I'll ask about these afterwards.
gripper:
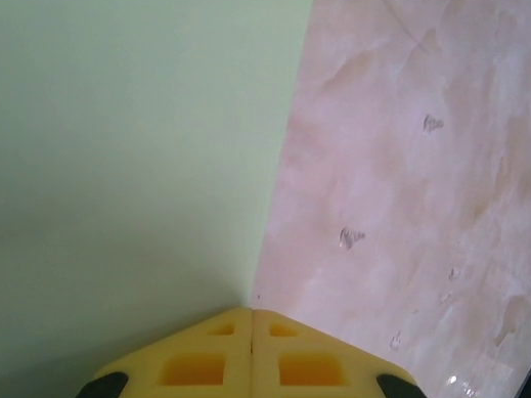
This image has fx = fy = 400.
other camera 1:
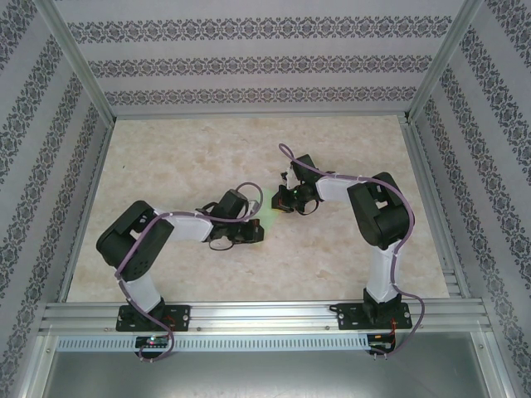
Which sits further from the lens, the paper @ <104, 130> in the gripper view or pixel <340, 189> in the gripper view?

Pixel <340, 189> in the gripper view

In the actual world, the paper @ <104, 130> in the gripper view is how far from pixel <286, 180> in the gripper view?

Approx. 45 millimeters

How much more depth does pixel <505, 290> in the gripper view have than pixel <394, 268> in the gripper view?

Approx. 89 millimeters

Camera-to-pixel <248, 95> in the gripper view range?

Approx. 85 millimeters

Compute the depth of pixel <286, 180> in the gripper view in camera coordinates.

Approx. 98 millimeters

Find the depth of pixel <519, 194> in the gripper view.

Approx. 216 millimeters

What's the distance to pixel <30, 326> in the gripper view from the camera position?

Approx. 64 millimeters

